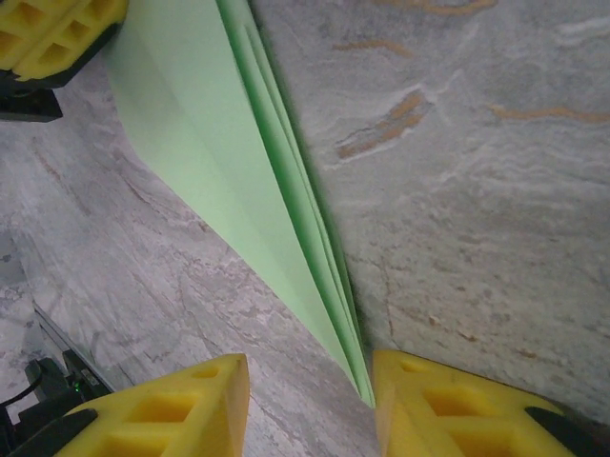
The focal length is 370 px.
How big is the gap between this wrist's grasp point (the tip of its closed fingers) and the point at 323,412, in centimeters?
3.5

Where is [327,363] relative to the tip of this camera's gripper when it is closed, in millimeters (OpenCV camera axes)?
(5, 4, 17)

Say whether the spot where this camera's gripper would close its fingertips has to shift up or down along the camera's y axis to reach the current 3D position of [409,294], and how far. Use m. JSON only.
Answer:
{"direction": "up", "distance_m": 0.021}

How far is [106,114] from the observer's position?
174 mm

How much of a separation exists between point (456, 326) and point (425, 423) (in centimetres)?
2.4

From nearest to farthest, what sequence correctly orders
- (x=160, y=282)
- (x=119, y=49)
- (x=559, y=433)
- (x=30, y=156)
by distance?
(x=559, y=433), (x=119, y=49), (x=160, y=282), (x=30, y=156)

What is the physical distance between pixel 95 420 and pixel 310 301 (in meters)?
0.06

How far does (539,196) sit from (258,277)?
0.281 ft

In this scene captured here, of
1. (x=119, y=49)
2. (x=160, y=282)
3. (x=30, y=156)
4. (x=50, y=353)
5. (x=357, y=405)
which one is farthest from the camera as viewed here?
(x=50, y=353)

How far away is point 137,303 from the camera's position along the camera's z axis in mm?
220

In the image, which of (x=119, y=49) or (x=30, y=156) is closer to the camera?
(x=119, y=49)

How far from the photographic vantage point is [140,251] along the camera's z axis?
193 millimetres

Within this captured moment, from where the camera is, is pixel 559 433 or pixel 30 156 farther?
pixel 30 156

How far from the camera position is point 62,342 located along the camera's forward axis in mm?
484

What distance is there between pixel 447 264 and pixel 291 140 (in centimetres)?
4.8

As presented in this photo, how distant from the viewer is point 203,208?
0.442 feet

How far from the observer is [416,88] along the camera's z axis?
69 millimetres

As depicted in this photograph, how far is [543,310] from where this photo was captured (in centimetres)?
6.4

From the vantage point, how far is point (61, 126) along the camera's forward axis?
230 millimetres

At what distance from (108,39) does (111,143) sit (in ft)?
0.18

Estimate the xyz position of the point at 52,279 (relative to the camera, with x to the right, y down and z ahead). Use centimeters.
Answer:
(-27.9, 5.6, 40.5)

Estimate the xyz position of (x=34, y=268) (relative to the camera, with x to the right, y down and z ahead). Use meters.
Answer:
(-0.355, 0.052, 0.481)

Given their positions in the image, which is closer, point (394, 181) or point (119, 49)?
point (394, 181)

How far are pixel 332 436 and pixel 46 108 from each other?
175 millimetres

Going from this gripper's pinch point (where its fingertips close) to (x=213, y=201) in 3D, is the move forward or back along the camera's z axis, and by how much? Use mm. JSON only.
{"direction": "forward", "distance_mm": 34}

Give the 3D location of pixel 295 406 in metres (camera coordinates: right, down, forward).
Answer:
(-0.004, 0.062, 0.129)

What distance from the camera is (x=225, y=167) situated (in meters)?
0.12
